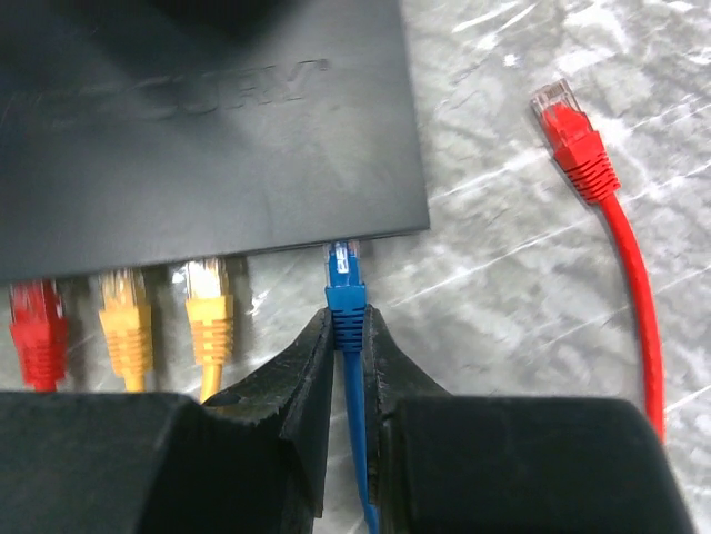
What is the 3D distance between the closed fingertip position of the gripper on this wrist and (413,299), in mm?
25

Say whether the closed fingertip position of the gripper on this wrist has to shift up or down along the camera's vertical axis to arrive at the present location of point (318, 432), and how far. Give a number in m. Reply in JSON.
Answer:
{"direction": "down", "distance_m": 0.019}

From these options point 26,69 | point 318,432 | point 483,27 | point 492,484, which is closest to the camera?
point 492,484

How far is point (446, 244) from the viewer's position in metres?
0.157

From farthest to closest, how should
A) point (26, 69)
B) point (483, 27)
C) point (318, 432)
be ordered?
point (483, 27) > point (26, 69) > point (318, 432)

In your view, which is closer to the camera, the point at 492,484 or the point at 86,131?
the point at 492,484

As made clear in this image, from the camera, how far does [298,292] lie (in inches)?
6.17

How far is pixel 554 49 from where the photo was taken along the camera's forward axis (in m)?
0.158

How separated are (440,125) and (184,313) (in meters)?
0.114

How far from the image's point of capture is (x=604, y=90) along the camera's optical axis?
0.519 ft

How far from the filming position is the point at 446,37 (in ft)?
0.516

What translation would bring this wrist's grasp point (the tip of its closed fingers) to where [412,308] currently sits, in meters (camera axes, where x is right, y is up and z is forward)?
(0.023, 0.003, 0.008)

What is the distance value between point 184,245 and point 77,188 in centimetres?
3.8

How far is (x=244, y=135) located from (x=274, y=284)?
0.052 metres

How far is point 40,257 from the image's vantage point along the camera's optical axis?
136mm

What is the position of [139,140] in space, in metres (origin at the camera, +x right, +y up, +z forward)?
(-0.070, 0.039, 0.135)

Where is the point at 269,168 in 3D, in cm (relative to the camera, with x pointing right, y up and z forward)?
(-2.9, 3.0, 13.6)

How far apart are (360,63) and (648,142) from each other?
0.358 ft

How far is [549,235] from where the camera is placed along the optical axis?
158mm

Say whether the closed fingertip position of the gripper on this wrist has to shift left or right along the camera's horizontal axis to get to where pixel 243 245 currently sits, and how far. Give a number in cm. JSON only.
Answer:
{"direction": "left", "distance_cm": 3.2}

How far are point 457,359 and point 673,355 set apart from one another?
8.0 centimetres

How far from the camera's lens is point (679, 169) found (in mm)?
159

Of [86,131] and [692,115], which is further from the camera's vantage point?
[692,115]

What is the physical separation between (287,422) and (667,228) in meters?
0.158

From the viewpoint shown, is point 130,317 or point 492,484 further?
point 130,317

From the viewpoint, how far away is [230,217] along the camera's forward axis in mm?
137

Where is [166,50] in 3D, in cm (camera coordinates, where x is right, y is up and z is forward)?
(-6.1, 6.6, 13.4)
